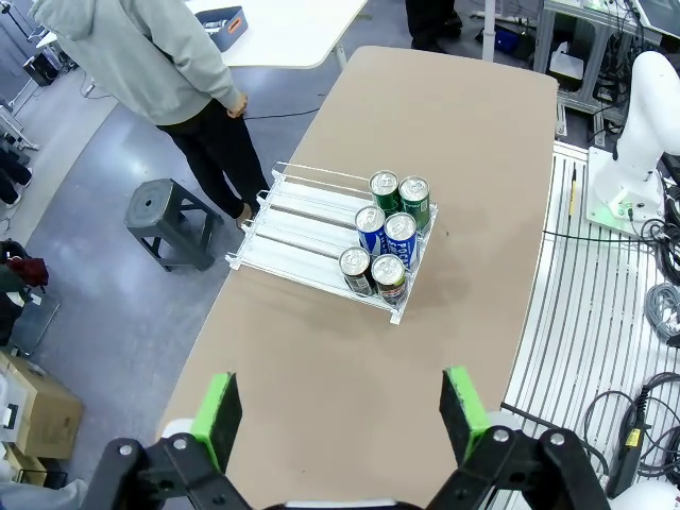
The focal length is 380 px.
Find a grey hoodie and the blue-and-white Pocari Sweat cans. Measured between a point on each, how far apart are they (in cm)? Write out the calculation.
Grey hoodie: pixel (139, 54), depth ≈ 83.2 cm
Blue-and-white Pocari Sweat cans: pixel (401, 239), depth ≈ 59.4 cm
Gap across the image ≈ 82.4 cm
Depth gap = 83.2 − 59.4 = 23.8 cm
Total distance = √(gap across the image² + depth gap²) = √(82.4² + 23.8²) = 85.8 cm
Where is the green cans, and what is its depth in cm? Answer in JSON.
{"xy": [414, 203], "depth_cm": 62.2}
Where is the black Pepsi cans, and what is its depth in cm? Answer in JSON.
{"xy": [390, 278], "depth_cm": 59.0}
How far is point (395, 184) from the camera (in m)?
0.640
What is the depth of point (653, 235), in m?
0.730
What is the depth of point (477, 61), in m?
0.930
